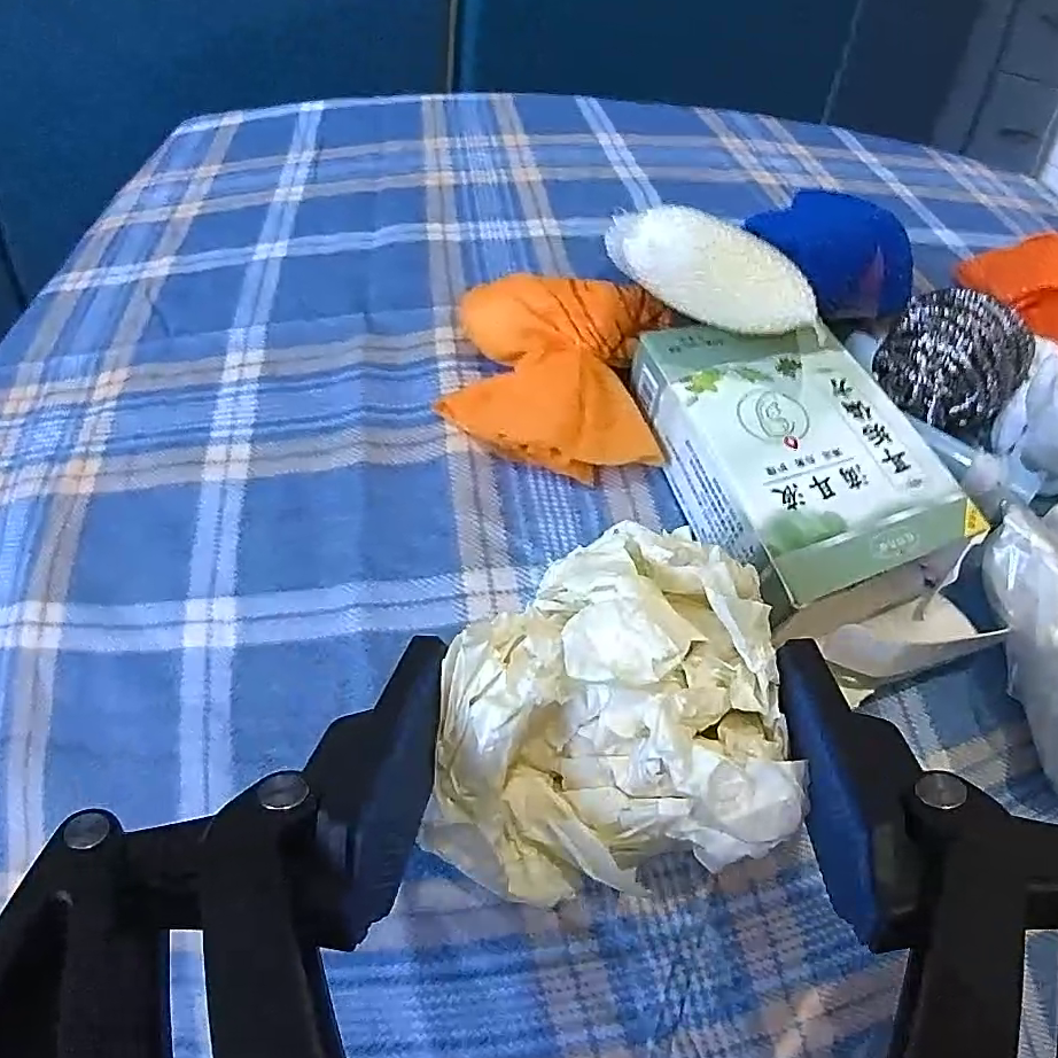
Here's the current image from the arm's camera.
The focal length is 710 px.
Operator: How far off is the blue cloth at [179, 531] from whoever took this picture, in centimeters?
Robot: Maybe 15.2 cm.
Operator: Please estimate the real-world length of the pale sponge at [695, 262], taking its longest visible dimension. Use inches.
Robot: I'd guess 2.1 in.
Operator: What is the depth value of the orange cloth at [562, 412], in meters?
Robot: That's 0.175 m.
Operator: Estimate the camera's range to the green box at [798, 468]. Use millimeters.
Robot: That's 156 mm.
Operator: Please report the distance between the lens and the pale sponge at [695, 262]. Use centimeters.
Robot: The camera is 15.7 cm from the pale sponge at [695, 262].
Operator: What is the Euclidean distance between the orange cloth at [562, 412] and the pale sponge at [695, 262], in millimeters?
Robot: It comes to 49 mm.
